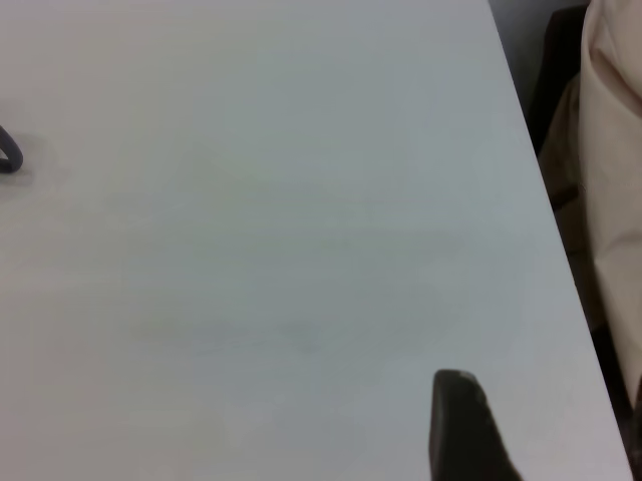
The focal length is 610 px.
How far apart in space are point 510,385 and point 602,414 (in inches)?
2.82

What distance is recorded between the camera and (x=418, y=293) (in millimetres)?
524

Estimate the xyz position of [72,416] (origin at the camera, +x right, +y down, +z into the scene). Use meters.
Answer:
(-0.180, 0.127, 0.457)

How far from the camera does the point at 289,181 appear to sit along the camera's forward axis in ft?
1.904

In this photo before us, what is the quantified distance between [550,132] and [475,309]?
0.395 metres

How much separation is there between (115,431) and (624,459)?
37.8 cm

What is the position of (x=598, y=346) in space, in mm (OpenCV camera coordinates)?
(281, 100, 613)

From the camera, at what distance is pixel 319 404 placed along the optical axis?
47.0cm

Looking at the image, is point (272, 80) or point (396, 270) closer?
point (396, 270)

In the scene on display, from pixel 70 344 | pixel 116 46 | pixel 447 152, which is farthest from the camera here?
pixel 116 46

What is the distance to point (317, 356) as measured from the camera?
1.608 ft

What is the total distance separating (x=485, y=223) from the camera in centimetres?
56.6

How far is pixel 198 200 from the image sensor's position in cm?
56.4

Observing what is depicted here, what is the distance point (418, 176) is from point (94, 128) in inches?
12.60

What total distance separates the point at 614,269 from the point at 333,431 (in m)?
0.347

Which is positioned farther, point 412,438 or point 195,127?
point 195,127

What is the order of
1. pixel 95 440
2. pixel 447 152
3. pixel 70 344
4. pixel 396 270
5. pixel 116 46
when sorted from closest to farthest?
pixel 95 440, pixel 70 344, pixel 396 270, pixel 447 152, pixel 116 46

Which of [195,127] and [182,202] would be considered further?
[195,127]

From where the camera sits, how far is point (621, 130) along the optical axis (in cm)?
62.1

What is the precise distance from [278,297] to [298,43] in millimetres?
316

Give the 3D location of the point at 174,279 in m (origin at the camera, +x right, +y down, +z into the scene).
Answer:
(-0.121, 0.028, 0.521)

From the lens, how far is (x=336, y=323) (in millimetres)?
506

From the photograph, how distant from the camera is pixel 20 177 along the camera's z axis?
56.8 centimetres
